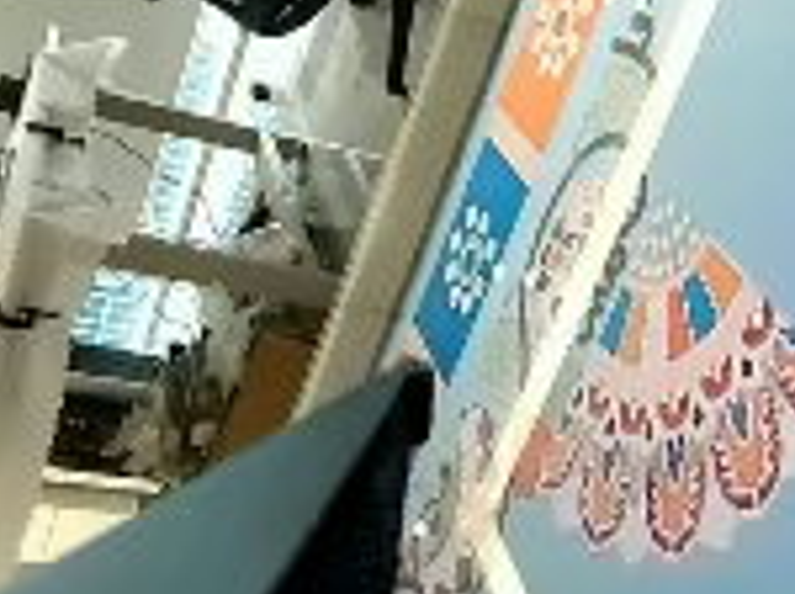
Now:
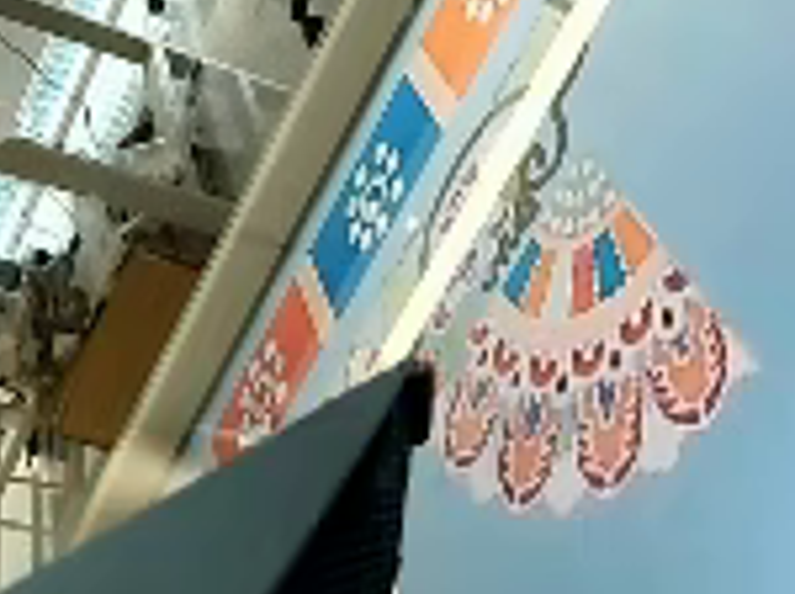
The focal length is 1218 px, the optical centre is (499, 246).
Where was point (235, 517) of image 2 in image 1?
on the gripper
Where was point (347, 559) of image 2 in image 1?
on the gripper
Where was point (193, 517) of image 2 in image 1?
on the gripper
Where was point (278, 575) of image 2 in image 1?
on the gripper
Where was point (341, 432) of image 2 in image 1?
on the gripper
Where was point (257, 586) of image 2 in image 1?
on the gripper
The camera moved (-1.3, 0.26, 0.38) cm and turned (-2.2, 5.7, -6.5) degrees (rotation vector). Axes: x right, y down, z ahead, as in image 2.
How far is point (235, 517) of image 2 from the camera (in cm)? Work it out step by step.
In image 1: it moves with the camera, so can't triangulate
Depth ≈ 11.6 cm
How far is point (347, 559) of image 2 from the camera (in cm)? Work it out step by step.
In image 1: it moves with the camera, so can't triangulate
Depth ≈ 13.5 cm
